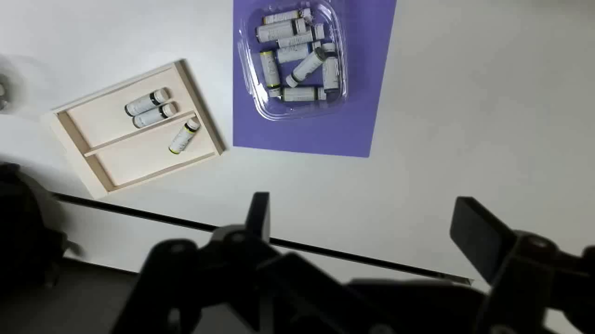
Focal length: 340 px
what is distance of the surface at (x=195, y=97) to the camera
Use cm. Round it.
61 centimetres.
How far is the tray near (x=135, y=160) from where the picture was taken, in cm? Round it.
67 centimetres.
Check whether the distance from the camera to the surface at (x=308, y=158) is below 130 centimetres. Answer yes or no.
Yes.
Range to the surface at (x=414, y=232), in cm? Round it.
71 centimetres.
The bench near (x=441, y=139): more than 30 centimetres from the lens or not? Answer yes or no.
Yes.
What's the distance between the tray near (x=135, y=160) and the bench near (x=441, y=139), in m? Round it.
0.59 metres.
